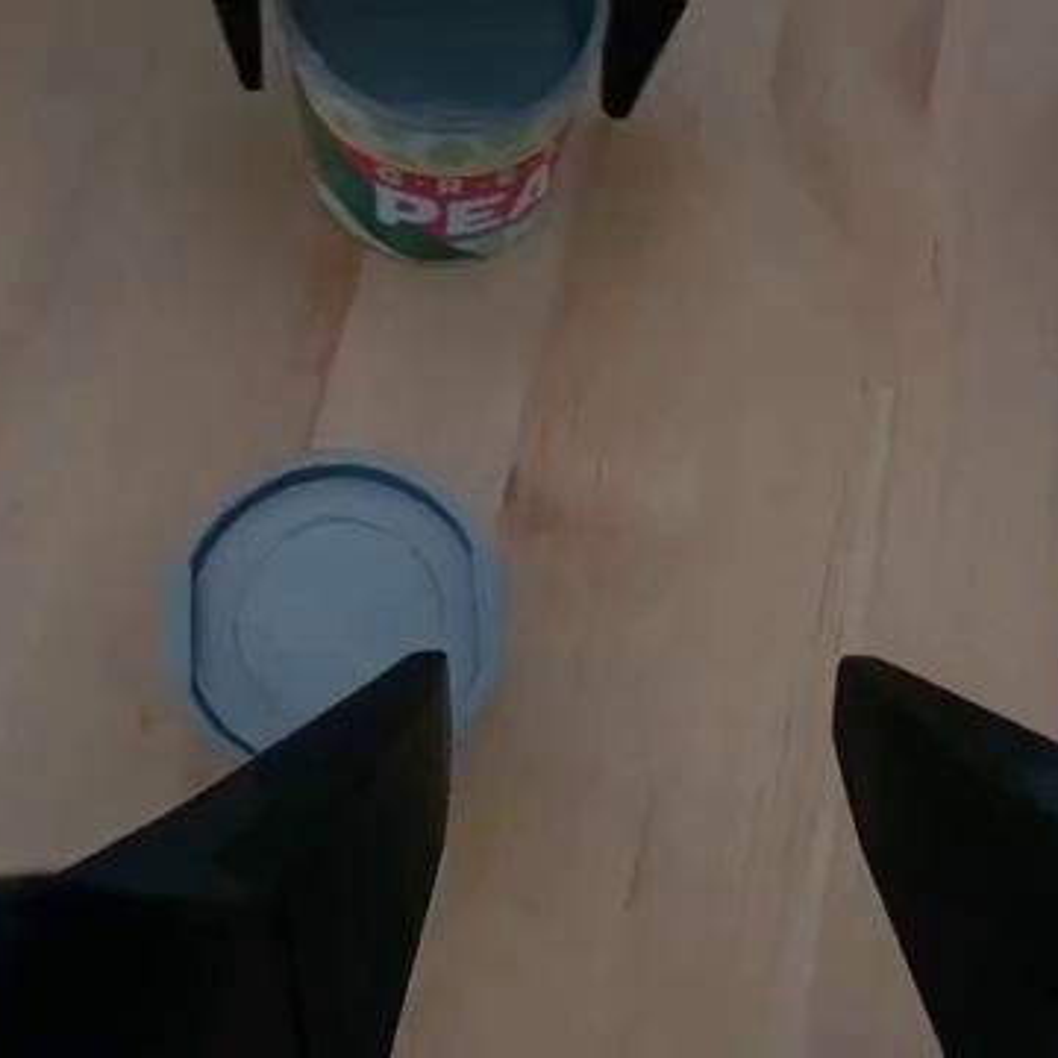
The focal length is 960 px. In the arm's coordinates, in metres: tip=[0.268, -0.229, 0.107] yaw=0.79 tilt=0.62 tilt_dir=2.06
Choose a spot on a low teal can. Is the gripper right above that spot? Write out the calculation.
Low teal can: pixel (442, 163)
Where the gripper would land: (513, 738)
Offset right in the image ≈ -0.024 m
Offset up in the image ≈ 0.110 m
Image right, in the arm's axes = (cos(yaw), sin(yaw)) = (cos(0.79), sin(0.79)) = (0.704, 0.710)
Image up, in the arm's axes = (-sin(yaw), cos(yaw)) = (-0.710, 0.704)
Move = offset right × image right + offset up × image up = -0.024 × (0.704, 0.710) + 0.110 × (-0.710, 0.704) = (-0.095, 0.060) m
Target = tip + move = (0.268, -0.229) + (-0.095, 0.060) = (0.173, -0.169) m
Distance to move = √((-0.095)² + 0.060²) = 0.112 m
Lined up (within 0.02 m)? 0.112 ≥ 0.02, so no
